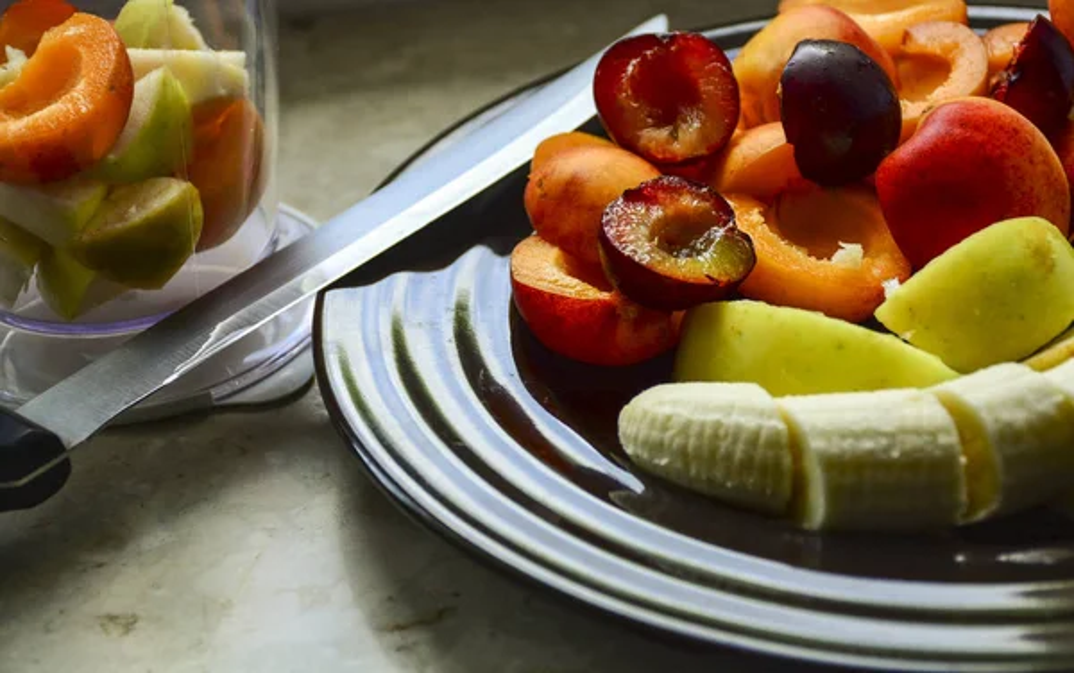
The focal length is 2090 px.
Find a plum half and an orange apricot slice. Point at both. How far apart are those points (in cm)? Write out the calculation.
Plum half: pixel (673, 246), depth ≈ 54.5 cm
Orange apricot slice: pixel (820, 251), depth ≈ 57.8 cm
Difference in the image plane ≈ 4.3 cm
Depth difference = 57.8 − 54.5 = 3.3 cm
Straight-line distance = √(difference in the image plane² + depth difference²) = √(4.3² + 3.3²) = 5.4 cm
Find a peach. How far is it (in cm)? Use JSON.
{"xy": [969, 178], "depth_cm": 55.2}
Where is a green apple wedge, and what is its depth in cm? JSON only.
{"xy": [797, 351], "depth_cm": 51.8}
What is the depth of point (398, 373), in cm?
54.8
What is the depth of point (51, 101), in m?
0.56
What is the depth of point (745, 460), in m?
0.49
